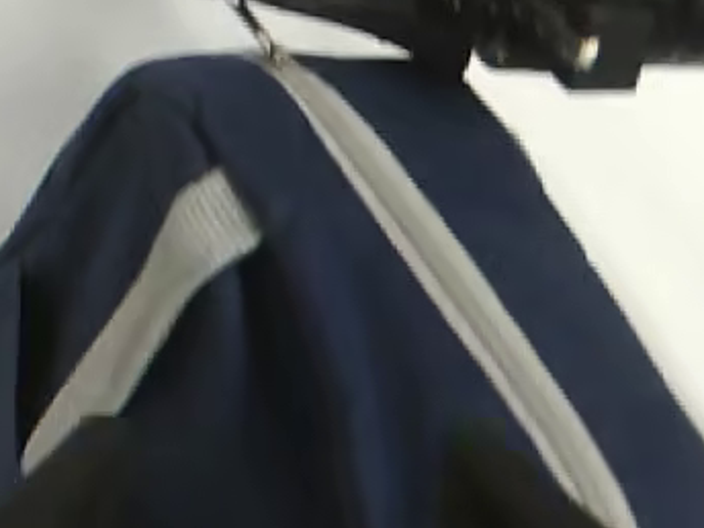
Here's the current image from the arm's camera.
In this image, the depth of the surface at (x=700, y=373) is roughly 62.7 cm.
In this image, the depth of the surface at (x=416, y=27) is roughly 28.4 cm.
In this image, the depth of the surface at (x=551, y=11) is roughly 26.5 cm.
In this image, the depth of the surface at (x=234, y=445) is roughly 19.9 cm.
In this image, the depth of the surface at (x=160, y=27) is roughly 53.4 cm.
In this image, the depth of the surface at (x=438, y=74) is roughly 28.6 cm.
